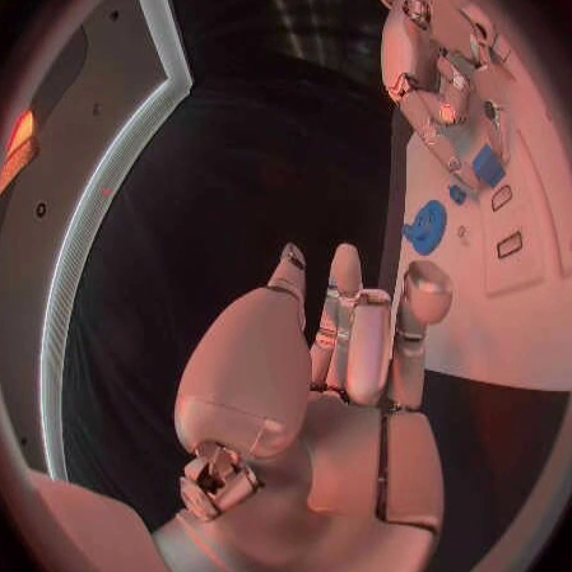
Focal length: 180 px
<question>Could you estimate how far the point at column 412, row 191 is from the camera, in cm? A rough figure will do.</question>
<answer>25 centimeters</answer>
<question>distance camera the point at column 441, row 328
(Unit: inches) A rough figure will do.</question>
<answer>5 inches</answer>
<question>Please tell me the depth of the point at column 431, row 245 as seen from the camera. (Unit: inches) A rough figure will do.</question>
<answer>6 inches</answer>
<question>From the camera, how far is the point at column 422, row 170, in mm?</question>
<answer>217 millimeters</answer>
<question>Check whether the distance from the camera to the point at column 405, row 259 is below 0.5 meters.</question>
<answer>yes</answer>
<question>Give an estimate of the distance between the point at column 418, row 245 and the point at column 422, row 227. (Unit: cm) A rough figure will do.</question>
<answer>2 centimeters</answer>
